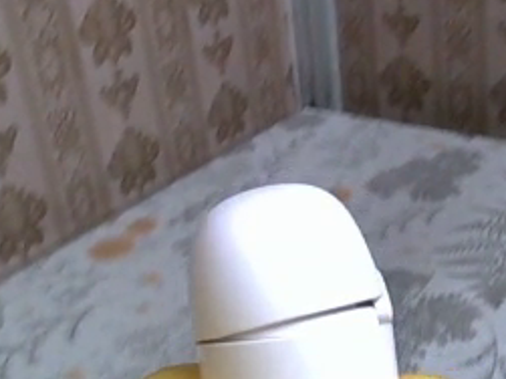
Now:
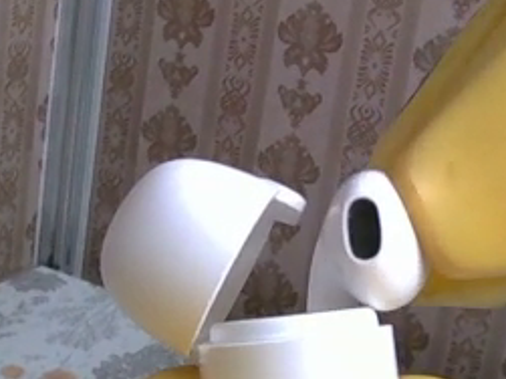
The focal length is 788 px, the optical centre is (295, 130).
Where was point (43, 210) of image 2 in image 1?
[297, 58]
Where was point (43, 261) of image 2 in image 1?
[307, 103]
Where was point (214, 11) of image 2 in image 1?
out of view
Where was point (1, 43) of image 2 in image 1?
out of view
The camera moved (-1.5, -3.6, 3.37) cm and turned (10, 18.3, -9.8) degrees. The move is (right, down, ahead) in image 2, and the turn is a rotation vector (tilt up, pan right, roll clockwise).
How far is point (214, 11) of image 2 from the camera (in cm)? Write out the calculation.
In image 1: out of view, so can't triangulate
Depth ~ 81.1 cm
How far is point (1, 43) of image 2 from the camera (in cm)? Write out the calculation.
In image 1: out of view, so can't triangulate
Depth ~ 77.5 cm
